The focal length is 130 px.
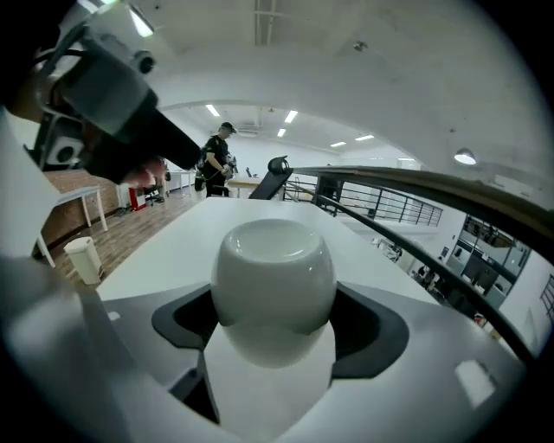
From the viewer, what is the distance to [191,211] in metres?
0.45

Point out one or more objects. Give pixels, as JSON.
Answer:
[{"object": "cup", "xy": [273, 290]}]

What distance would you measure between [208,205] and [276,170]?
0.85m

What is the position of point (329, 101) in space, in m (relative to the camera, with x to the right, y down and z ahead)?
(1.003, -2.221, 1.883)

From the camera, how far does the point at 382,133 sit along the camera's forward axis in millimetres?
2198

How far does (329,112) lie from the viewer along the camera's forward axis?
201.0cm

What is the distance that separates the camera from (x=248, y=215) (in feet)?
1.60

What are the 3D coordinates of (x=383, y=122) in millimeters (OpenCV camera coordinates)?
(2391, -2163, 2038)

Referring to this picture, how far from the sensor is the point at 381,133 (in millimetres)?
2200

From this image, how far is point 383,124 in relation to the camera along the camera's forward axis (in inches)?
81.03

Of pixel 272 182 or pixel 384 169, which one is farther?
pixel 272 182

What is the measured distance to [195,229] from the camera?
0.34 metres

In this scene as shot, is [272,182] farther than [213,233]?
Yes

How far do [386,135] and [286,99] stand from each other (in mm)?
2427

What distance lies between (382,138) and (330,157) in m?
3.68

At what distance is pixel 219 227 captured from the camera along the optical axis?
1.224 feet

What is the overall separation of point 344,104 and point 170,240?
3237mm

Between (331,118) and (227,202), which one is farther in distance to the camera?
(331,118)
